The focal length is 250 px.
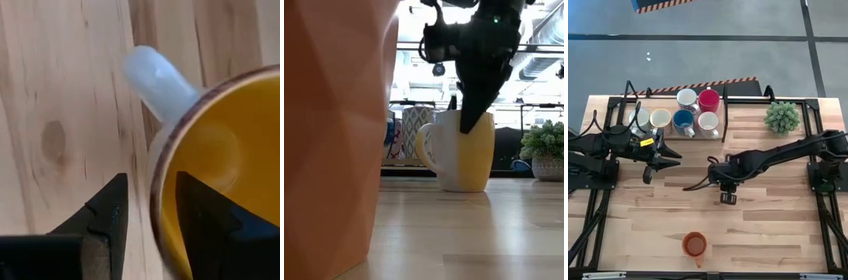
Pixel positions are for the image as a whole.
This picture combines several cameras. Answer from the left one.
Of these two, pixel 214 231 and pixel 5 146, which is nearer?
pixel 214 231

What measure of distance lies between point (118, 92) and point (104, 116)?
19 millimetres

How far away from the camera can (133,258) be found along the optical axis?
18.5 cm

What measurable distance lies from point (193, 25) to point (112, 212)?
0.153 m

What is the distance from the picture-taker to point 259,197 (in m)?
0.148

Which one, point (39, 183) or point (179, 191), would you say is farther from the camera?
point (39, 183)

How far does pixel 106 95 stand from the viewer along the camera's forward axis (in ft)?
0.581

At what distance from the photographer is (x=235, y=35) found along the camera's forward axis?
0.178m

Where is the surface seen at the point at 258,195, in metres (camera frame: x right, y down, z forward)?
(0.068, 0.032, 0.150)

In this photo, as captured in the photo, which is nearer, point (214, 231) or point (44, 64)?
point (214, 231)

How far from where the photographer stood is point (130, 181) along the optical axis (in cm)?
18.2

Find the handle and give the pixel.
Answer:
(157, 76)

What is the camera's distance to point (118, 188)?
0.088 m

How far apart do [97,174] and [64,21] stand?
109 millimetres

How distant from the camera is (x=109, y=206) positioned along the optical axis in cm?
7.3

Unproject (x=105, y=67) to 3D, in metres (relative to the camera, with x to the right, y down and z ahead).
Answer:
(-0.024, -0.051, 0.176)

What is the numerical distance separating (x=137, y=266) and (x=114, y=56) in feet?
0.502

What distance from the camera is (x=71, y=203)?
181 mm
